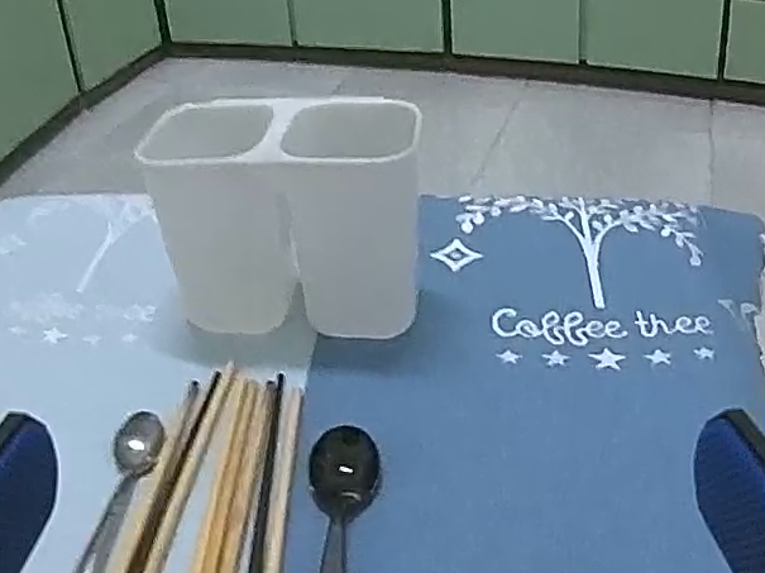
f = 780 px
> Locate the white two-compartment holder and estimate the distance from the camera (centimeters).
(287, 228), 42.2 cm
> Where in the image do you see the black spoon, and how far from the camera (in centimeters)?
(340, 538), 32.9 cm
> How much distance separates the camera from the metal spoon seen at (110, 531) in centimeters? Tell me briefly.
About 33.7 cm from the camera.
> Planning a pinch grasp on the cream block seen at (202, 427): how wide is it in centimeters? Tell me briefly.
I can't answer that: there isn't a cream block in the photo.
